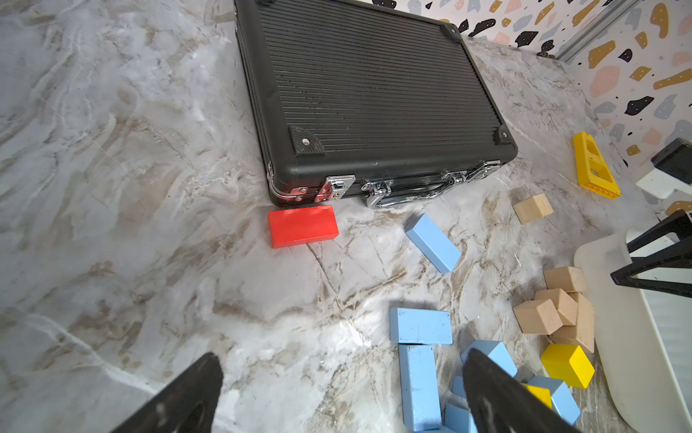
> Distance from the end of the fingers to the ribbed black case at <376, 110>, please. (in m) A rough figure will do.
0.21 metres
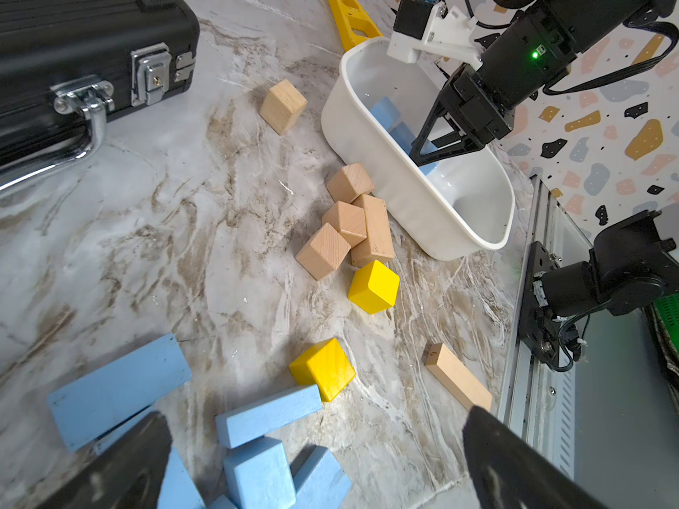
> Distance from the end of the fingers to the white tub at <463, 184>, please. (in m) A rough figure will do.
0.40 metres
